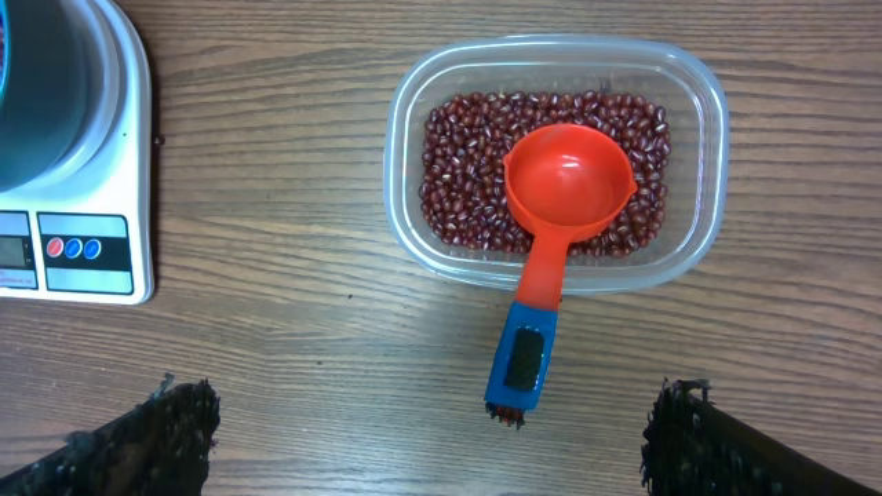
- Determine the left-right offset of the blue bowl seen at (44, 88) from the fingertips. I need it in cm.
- I'd say 20.6 centimeters left.
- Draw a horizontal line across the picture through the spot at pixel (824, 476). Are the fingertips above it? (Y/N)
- Y.
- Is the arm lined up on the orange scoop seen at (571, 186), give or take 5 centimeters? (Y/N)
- N
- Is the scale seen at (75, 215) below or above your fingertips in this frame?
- The scale seen at (75, 215) appears above the fingertips in the frame.
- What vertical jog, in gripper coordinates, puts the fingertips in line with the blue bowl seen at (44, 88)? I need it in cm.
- It's 5.0 centimeters up in the gripper's frame.
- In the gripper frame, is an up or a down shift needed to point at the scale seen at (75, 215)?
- It's down.
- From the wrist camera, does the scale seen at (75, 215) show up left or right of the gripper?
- The answer is left.
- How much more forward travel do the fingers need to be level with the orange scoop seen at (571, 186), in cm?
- The orange scoop seen at (571, 186): 17.1 centimeters.
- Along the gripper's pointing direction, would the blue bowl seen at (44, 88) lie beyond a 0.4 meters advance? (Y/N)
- N
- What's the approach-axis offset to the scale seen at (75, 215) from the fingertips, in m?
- 0.207 meters more.
